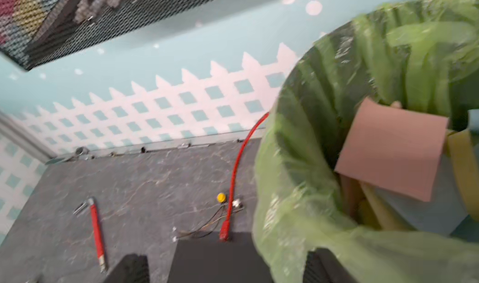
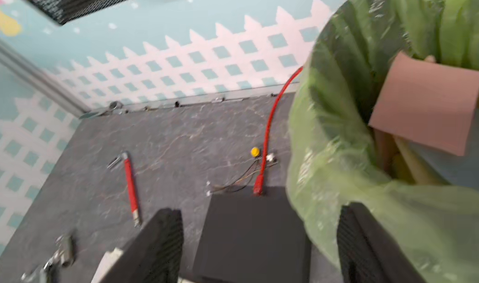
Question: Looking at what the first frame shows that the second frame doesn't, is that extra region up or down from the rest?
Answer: up

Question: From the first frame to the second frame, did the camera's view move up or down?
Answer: down

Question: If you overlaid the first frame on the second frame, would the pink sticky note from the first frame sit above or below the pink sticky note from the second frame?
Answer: below

